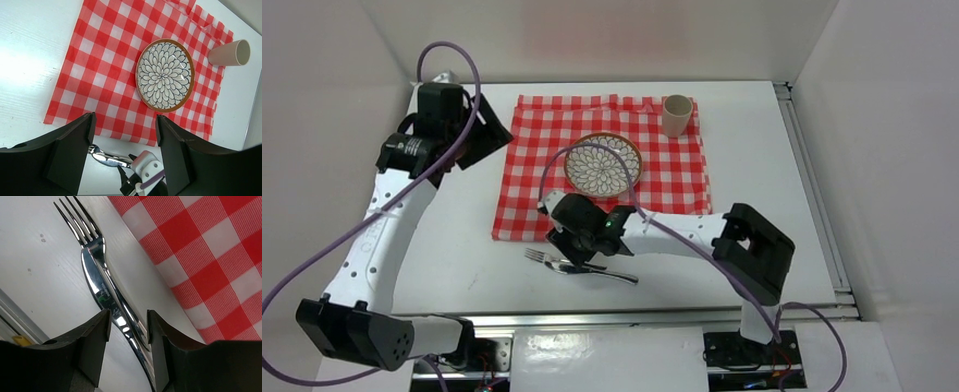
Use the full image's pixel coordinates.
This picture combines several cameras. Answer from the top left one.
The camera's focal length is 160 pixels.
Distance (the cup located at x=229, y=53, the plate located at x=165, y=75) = 0.212 m
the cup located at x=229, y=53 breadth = 0.071 m
